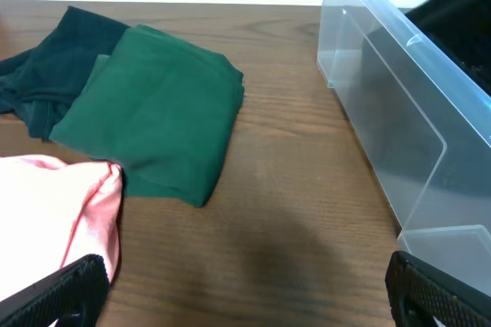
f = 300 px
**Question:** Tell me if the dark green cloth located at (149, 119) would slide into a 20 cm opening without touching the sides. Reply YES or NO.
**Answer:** YES

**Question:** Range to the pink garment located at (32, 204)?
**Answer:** ~20.1 cm

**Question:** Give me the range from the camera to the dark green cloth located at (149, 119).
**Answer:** ~23.8 cm

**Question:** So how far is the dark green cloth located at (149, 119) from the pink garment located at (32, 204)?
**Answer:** ~10.2 cm

